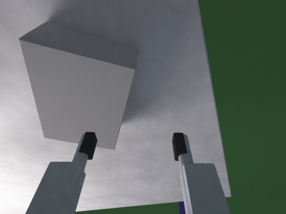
Q: How far is the box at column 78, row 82 from me, looking through this camera? No need to be exact. Use a full sentence.
A: As far as I can tell, the box is 161 millimeters from the camera.
Q: How much left-right adjustment before the fingers are lined up with the box? No need to be exact. Use a full sentence.
A: In the left-right direction, the box is displaced from the claw by 58 millimeters left.
